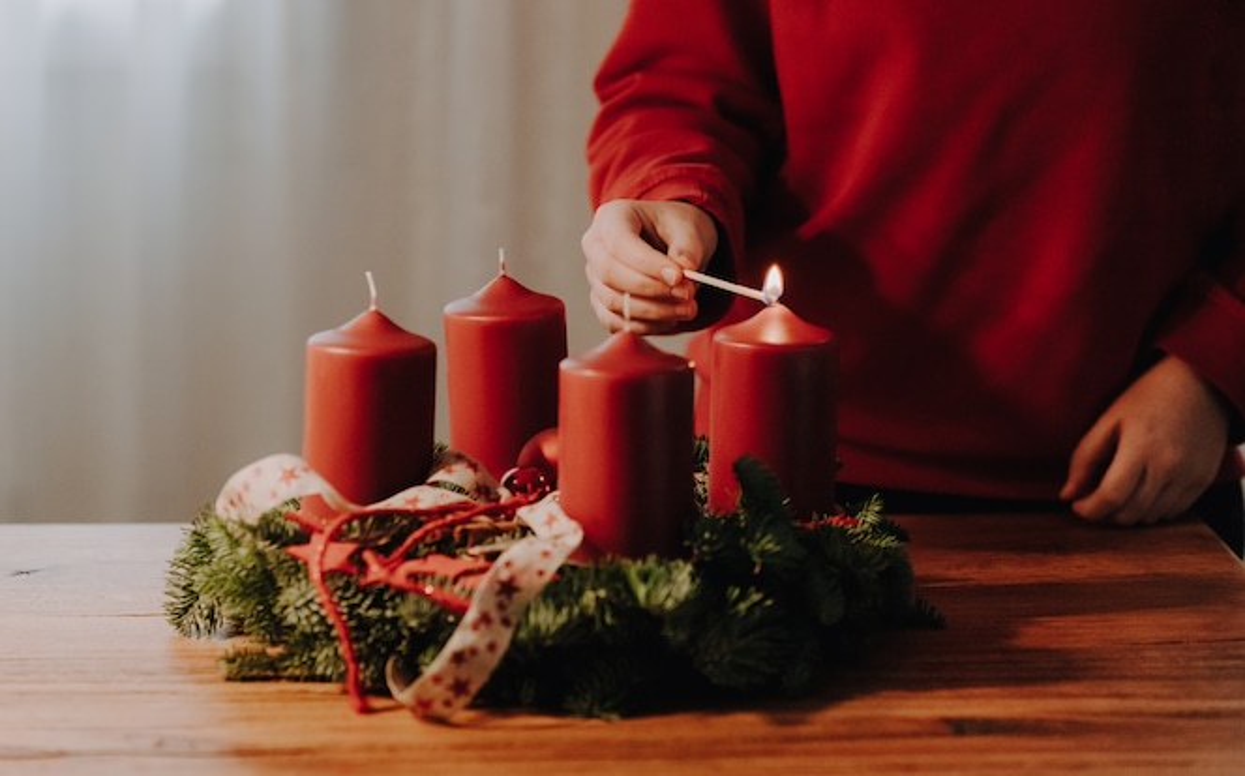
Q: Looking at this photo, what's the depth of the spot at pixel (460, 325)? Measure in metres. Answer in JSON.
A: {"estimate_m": 1.28}
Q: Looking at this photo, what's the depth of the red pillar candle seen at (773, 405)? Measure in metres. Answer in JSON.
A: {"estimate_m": 1.21}
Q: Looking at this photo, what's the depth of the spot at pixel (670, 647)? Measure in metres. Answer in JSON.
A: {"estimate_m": 1.08}
